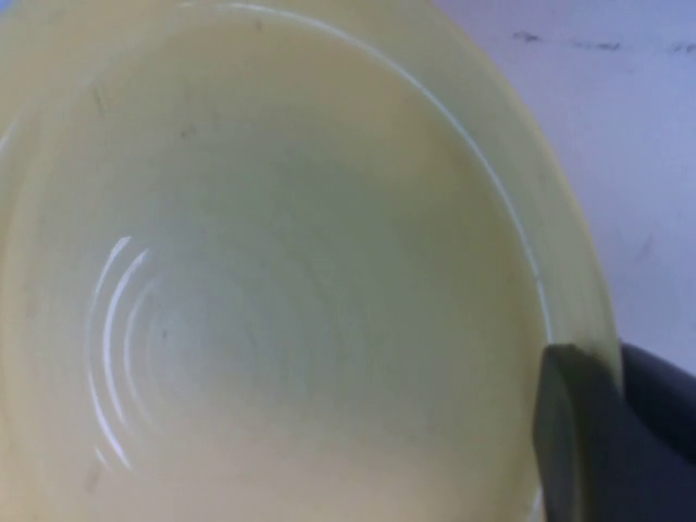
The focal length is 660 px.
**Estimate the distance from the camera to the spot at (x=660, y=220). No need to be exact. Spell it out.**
fifteen centimetres

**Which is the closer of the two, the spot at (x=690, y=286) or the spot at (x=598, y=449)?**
the spot at (x=598, y=449)

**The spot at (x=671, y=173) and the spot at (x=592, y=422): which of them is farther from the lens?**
the spot at (x=671, y=173)

